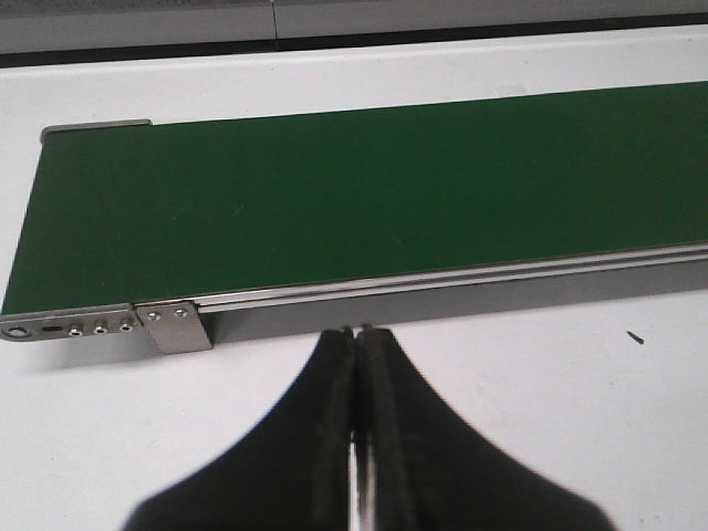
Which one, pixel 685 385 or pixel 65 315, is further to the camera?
pixel 685 385

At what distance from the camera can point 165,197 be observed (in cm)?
36.6

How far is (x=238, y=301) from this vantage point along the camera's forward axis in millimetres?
334

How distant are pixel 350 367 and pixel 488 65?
20.36 inches

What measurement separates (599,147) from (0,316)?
0.41 metres

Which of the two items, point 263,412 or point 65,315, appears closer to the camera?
point 65,315

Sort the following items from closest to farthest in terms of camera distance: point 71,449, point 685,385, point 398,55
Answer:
point 71,449 < point 685,385 < point 398,55

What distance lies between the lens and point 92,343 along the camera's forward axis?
0.38 metres

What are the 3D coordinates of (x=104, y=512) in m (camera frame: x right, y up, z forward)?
(-0.147, -0.159, 0.321)

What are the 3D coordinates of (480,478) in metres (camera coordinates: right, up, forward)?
(0.015, -0.028, 0.064)

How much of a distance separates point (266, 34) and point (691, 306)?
1.487 feet

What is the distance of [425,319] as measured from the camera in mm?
398

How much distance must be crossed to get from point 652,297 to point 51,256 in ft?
1.38

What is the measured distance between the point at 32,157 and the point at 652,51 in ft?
2.02

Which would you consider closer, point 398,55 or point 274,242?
point 274,242

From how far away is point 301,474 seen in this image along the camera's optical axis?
6.4 cm

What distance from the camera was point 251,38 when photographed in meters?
0.56

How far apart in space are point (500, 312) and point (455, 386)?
69mm

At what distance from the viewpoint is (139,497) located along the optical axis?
32.6cm

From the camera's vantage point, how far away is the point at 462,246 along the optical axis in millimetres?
347

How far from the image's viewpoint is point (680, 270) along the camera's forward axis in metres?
0.43

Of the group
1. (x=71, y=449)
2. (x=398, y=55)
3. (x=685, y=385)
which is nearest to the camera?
(x=71, y=449)

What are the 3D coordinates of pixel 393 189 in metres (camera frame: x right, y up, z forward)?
(0.026, 0.035, 0.373)
